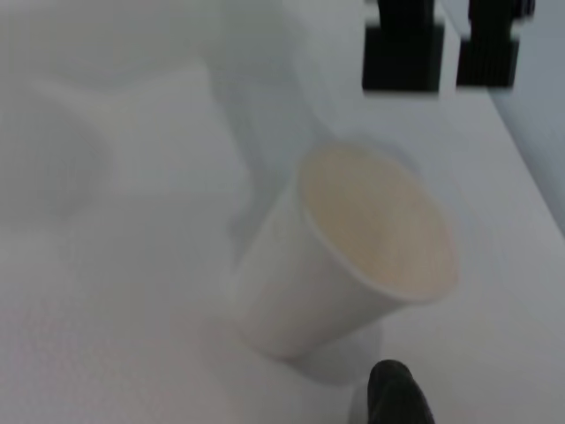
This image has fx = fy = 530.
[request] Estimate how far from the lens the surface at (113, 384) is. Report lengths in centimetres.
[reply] ~20.4 centimetres
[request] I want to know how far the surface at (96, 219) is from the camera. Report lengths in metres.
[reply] ~0.240 metres
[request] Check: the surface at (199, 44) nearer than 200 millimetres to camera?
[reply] Nope
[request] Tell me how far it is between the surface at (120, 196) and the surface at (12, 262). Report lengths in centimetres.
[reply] ~5.8 centimetres
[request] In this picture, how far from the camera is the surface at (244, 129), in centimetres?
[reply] ~32.7 centimetres
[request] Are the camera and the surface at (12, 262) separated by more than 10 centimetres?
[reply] Yep
